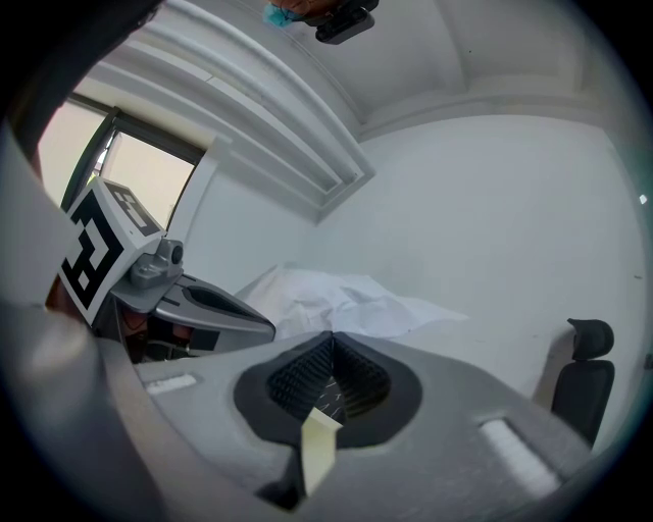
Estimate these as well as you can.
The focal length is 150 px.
- Seen from the camera, which is farther off, the surface at x=270, y=249 or the surface at x=236, y=203?
- The farther one is the surface at x=270, y=249.
- I need the actual distance from the surface at x=270, y=249 to the surface at x=403, y=170, not the on-screen one. Report lengths in inches.
- Somewhere around 47.0 in.
- How far off is the surface at x=403, y=170 from whoever took this picture? Report lengths in inches.
- 39.8 in, roughly.
- Compute the depth of the surface at x=455, y=283 in camera coordinates. Report lengths in inches.
- That's 25.2 in.
- I'd like the distance from the camera to the surface at x=281, y=213. Report lengths in inches.
- Around 48.2 in.
- What is the depth value of the surface at x=241, y=278? Report lengths in inches.
- Approximately 40.3 in.
